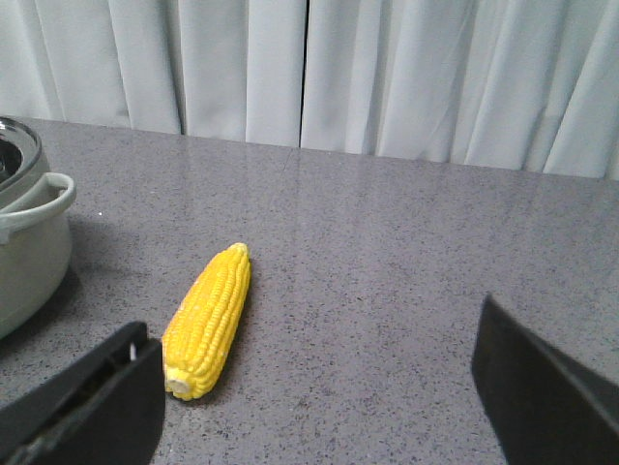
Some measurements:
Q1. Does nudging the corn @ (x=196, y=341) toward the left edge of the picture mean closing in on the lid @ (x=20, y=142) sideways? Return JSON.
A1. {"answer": "yes"}

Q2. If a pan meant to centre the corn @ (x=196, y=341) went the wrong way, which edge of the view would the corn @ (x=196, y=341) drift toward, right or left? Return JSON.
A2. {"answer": "left"}

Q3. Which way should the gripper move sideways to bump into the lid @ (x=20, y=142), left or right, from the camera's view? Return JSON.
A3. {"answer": "left"}

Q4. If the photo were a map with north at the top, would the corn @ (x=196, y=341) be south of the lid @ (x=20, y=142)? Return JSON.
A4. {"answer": "yes"}

